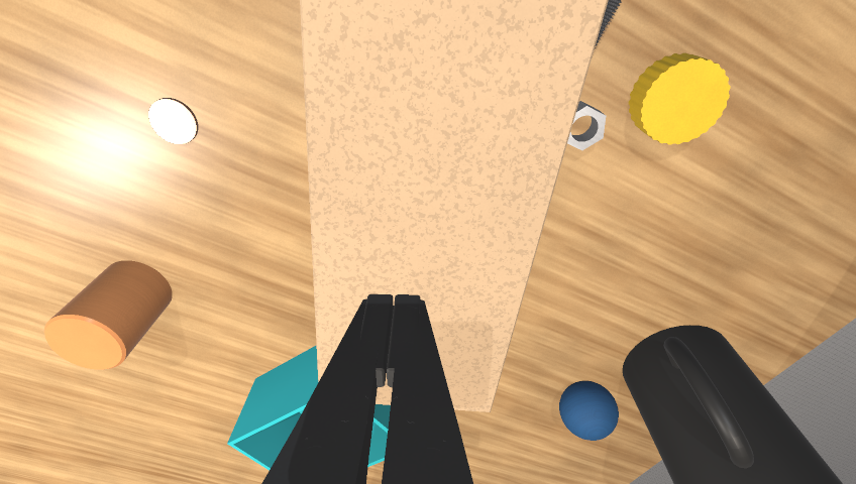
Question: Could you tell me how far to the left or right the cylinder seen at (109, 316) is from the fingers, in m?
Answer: Left: 0.160m

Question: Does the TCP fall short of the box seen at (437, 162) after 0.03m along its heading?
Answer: Yes

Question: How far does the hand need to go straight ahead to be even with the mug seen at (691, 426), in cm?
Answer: Around 4.6cm

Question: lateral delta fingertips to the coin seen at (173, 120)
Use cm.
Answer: Left: 11.9cm

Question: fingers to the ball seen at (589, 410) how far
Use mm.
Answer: Around 216mm

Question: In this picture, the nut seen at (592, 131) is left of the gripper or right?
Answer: Right

